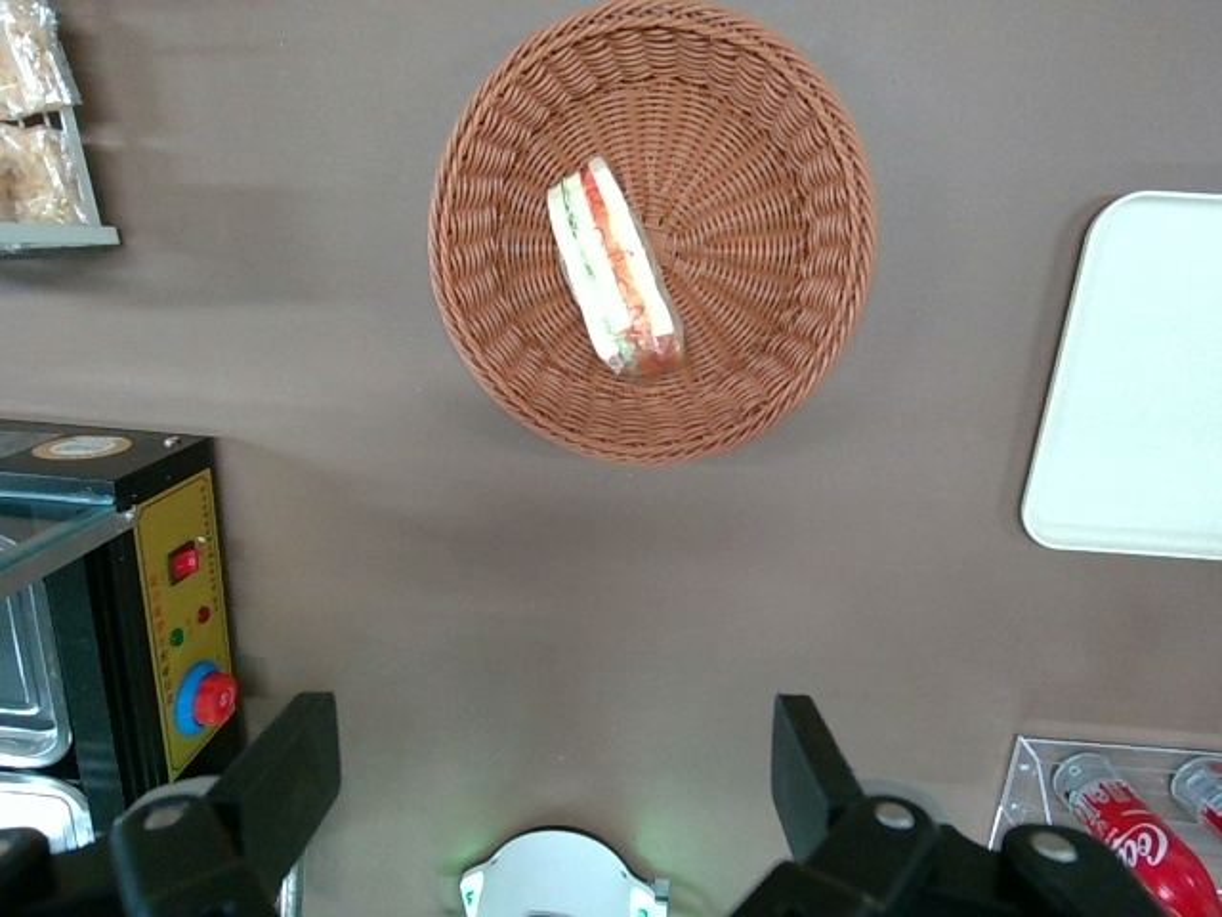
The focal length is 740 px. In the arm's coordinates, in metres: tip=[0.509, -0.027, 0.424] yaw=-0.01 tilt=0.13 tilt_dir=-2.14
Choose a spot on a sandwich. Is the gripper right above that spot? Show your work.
Sandwich: at (613, 268)
Spot straight below the gripper: (632, 390)
Error right in the picture ≈ -0.008 m
Error up in the picture ≈ 0.090 m
Picture right, in the arm's axes = (cos(yaw), sin(yaw)) = (cos(-0.01), sin(-0.01)) = (1.000, -0.010)
Picture up, in the arm's axes = (-sin(yaw), cos(yaw)) = (0.010, 1.000)
Move = error right · picture right + error up · picture up = -0.008 · (1.000, -0.010) + 0.090 · (0.010, 1.000) = (-0.007, 0.090) m
New position = tip + move = (0.509, -0.027) + (-0.007, 0.090) = (0.502, 0.063) m
Distance to move = √((-0.007)² + 0.090²) = 0.090 m
Lined up (within 0.02 m)? 0.090 ≥ 0.02, so no
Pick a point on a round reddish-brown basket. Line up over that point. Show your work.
Round reddish-brown basket: at (764, 193)
Spot straight below the gripper: (632, 390)
Error right in the picture ≈ 0.093 m
Error up in the picture ≈ 0.139 m
Picture right, in the arm's axes = (cos(yaw), sin(yaw)) = (cos(-0.01), sin(-0.01)) = (1.000, -0.010)
Picture up, in the arm's axes = (-sin(yaw), cos(yaw)) = (0.010, 1.000)
Move = error right · picture right + error up · picture up = 0.093 · (1.000, -0.010) + 0.139 · (0.010, 1.000) = (0.094, 0.138) m
New position = tip + move = (0.509, -0.027) + (0.094, 0.138) = (0.603, 0.111) m
Distance to move = √(0.094² + 0.138²) = 0.167 m
Lined up already (within 0.02 m)? 0.167 ≥ 0.02, so no
